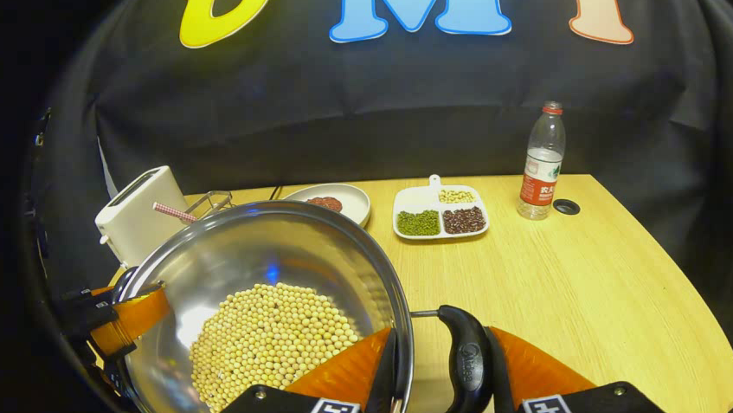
pixel column 391, row 167 z distance from camera - 594 mm
pixel column 575, row 304 vs pixel column 612, row 41 farther - pixel column 612, row 41
viewer distance to pixel column 394, row 341 - 121 mm
pixel column 555, row 196 z distance from camera - 457 mm
sensor-to-pixel column 480, row 209 distance - 442 mm
pixel column 445, row 87 camera range - 472 mm
